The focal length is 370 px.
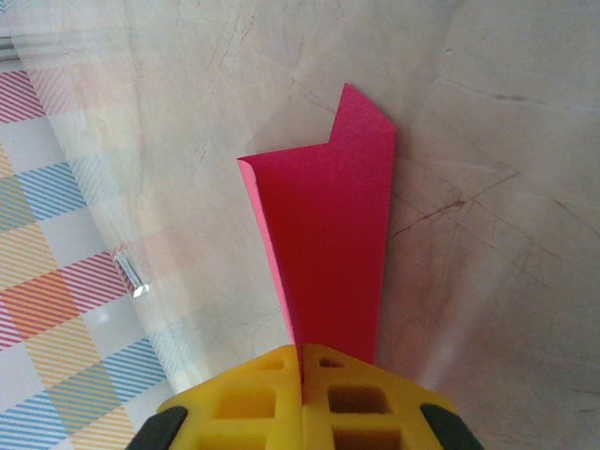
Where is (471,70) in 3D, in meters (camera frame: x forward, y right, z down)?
(0.070, 0.032, -0.029)

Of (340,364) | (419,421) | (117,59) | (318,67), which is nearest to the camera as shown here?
(419,421)

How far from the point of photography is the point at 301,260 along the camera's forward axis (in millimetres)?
104

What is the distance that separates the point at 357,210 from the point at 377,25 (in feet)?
0.140

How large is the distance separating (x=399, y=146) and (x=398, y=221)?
2.0cm

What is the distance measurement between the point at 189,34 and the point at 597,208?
0.470 ft

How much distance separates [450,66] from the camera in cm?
7.2

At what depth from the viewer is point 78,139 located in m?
0.436

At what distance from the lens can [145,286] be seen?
1.459ft

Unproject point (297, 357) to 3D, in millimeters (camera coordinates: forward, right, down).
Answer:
(82, -1, 29)

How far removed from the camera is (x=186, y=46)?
0.491 feet

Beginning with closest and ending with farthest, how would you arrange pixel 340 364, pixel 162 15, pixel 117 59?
pixel 340 364, pixel 162 15, pixel 117 59

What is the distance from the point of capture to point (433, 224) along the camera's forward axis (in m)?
0.089

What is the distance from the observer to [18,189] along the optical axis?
24.21 inches

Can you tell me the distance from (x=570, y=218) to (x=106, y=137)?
338mm

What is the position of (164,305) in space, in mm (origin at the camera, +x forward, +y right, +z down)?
(397, -146, 87)

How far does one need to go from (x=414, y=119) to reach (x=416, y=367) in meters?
0.074

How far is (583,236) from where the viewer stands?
65 mm

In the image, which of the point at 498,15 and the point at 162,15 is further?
the point at 162,15

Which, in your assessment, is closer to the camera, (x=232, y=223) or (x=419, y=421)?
(x=419, y=421)

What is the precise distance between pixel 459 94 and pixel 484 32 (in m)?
0.011

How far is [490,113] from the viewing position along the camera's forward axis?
0.070m

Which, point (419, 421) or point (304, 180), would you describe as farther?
point (304, 180)
